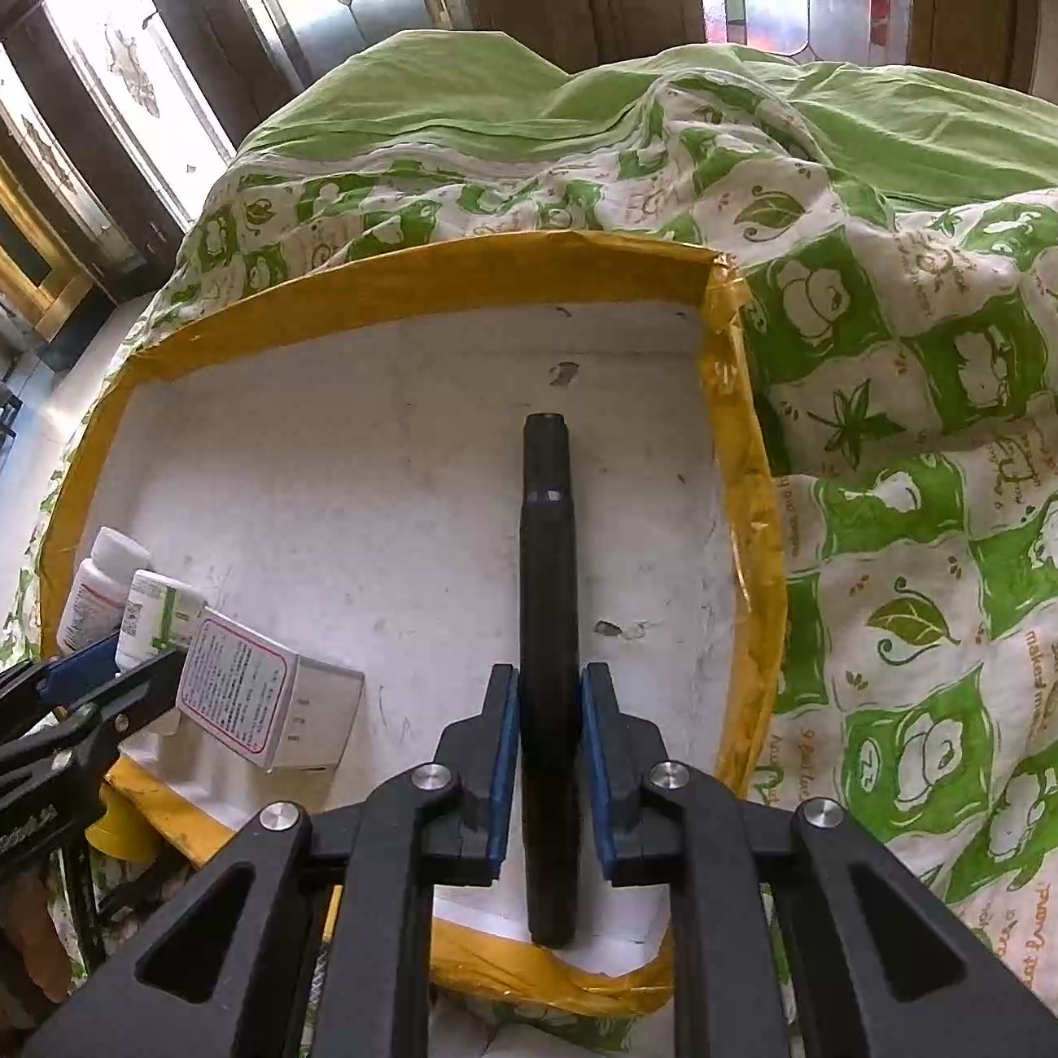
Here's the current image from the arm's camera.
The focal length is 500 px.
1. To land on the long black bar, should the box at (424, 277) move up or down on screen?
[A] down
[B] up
A
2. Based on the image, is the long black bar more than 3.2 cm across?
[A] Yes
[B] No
B
